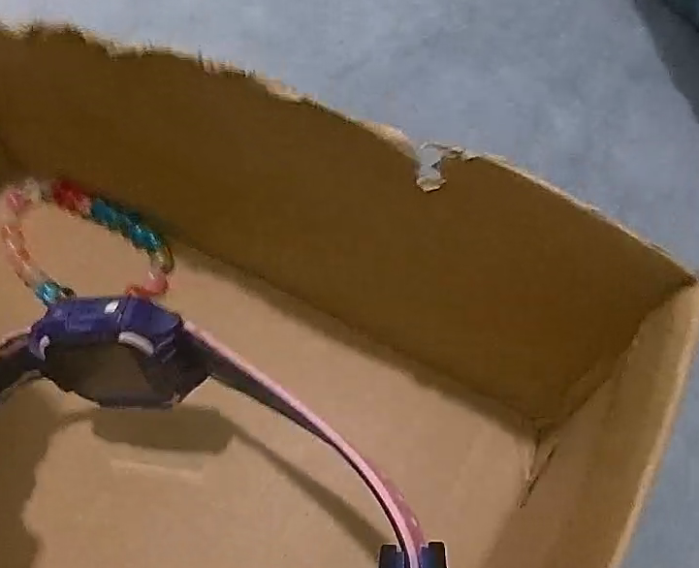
In this image, the depth of the grey bed cover located at 405,6 is roughly 30.2 centimetres.
Seen from the camera, point 87,529 lies at a depth of 16.6 centimetres.
Looking through the camera, point 9,69 is about 17.0 centimetres away.
For point 526,121 versus point 30,456, the deeper object is point 526,121.
Relative to the camera, point 338,513 sits at a depth of 16.8 centimetres.
Point 212,81 has a depth from the camera of 13.7 centimetres.
